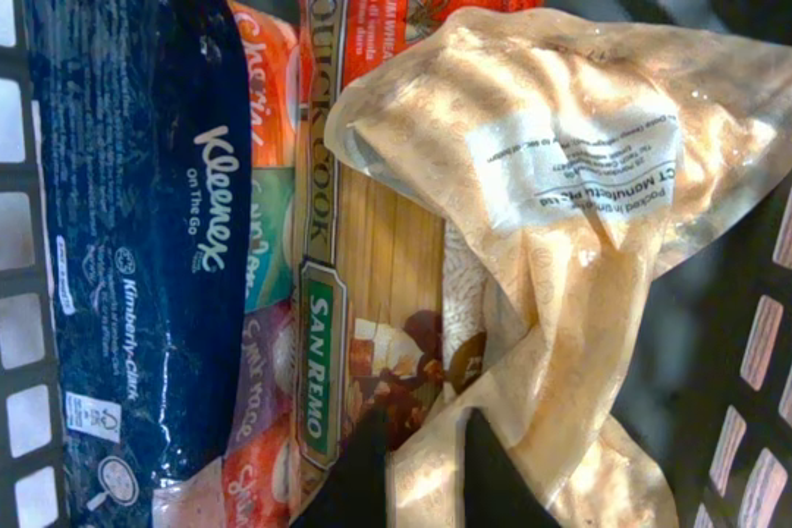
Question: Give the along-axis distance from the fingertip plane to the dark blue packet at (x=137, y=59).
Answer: 72 mm.

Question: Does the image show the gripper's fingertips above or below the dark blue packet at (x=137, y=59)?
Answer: Below.

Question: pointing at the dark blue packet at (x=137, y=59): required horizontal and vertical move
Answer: 84 mm left, 66 mm up.

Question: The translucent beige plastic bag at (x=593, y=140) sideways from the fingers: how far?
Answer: 42 mm right.

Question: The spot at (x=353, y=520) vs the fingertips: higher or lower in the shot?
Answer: Lower.

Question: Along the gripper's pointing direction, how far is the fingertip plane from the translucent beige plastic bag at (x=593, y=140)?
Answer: 63 mm.

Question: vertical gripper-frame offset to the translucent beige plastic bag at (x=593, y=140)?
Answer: 46 mm up.

